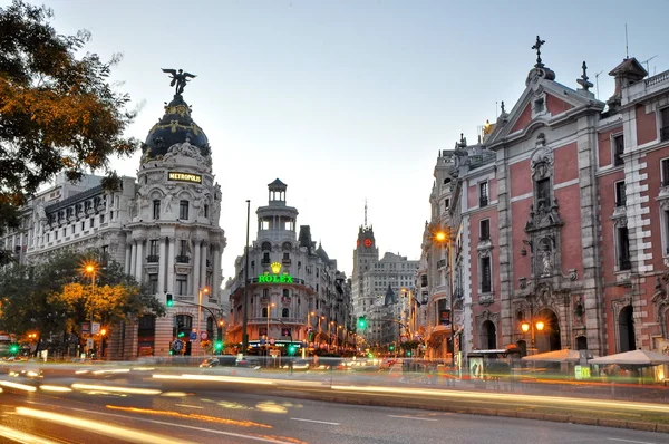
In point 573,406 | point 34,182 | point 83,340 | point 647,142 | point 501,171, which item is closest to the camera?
point 34,182

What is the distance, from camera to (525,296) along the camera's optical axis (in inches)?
1970

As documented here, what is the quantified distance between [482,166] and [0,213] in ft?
134

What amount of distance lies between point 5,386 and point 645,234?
3483 cm

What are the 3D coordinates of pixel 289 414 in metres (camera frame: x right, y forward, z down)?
(-1.33, 21.52, 5.68)

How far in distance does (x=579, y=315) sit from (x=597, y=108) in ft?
43.5

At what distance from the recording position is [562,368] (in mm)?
43281

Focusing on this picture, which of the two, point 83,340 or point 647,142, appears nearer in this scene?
point 647,142

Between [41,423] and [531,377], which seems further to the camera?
[531,377]

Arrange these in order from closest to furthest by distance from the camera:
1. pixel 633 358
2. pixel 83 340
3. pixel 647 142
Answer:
1. pixel 633 358
2. pixel 647 142
3. pixel 83 340

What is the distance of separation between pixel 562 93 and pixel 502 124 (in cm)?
845

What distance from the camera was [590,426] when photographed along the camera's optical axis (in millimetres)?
19016

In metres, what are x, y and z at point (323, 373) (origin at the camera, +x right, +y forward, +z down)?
(-0.50, 34.53, 7.16)

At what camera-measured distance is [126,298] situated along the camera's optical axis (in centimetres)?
7194

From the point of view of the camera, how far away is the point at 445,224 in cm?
7662

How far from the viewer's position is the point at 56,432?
638 inches

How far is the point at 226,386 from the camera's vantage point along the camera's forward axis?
108 feet

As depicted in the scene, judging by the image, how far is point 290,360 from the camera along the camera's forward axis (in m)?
38.0

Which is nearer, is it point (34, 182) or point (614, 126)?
point (34, 182)

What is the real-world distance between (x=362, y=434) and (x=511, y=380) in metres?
19.1

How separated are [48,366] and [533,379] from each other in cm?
2533

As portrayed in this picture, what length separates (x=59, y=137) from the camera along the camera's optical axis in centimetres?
1473

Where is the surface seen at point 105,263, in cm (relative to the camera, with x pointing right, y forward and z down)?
(-2503, 7956, 457)
